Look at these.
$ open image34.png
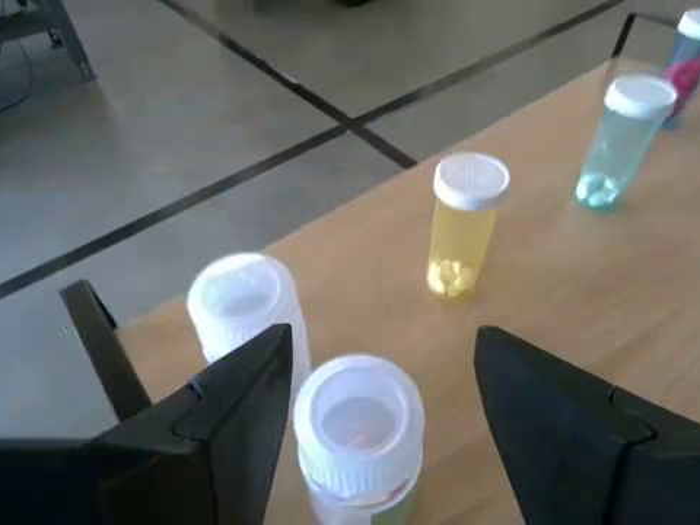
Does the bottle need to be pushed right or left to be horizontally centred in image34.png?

Left

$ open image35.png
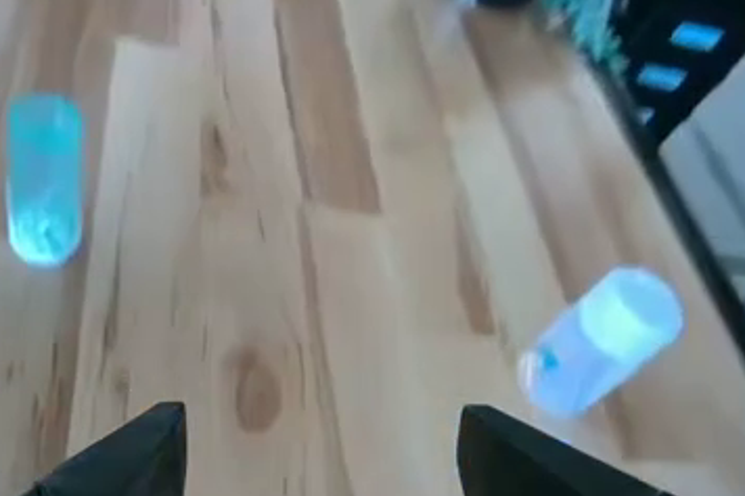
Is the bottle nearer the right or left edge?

Right

